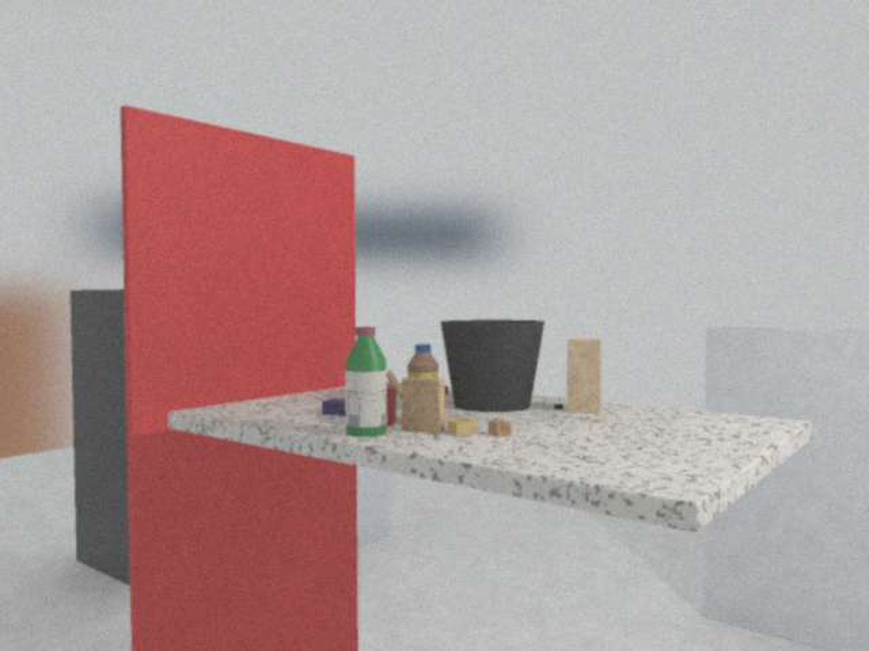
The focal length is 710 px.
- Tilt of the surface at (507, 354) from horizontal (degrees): 81
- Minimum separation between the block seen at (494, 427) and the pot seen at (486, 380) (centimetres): 18.4
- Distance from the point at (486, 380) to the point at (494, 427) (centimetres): 21.5
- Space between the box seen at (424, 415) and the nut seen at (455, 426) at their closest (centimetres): 0.8
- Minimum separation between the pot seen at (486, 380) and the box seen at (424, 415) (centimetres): 18.2
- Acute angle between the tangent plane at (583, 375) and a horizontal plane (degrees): 90
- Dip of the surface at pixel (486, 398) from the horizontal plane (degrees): 80
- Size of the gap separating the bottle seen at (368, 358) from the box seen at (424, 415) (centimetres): 2.6
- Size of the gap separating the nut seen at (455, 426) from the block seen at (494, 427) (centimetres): 2.0
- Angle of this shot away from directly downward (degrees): 88
